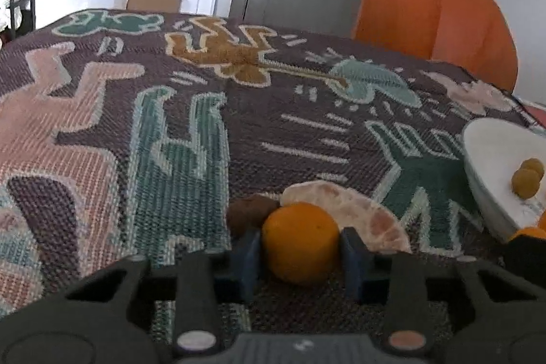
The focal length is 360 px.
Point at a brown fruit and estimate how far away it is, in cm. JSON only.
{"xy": [254, 212], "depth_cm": 18.0}
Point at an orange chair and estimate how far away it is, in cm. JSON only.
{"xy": [438, 21], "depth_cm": 79.5}
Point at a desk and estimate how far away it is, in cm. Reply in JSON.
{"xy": [66, 127], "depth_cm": 20.6}
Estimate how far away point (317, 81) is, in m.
0.36
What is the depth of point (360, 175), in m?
0.25
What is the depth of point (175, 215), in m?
0.18
